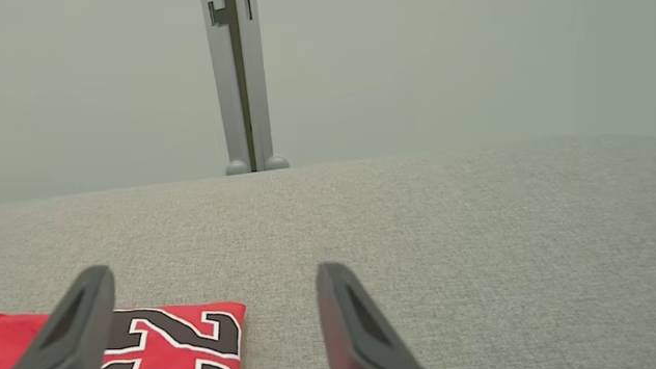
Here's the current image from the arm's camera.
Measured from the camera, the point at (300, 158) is 92.7 centimeters away.
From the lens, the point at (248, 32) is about 83.7 centimeters away.
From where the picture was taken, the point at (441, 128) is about 92.5 centimeters away.
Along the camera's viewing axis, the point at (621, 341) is 29.4 centimeters out.
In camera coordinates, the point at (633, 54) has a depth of 89.8 centimeters.
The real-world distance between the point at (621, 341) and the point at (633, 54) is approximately 72.3 centimeters.
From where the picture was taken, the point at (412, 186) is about 47.0 centimeters away.
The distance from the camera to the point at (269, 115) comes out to 89.4 centimeters.
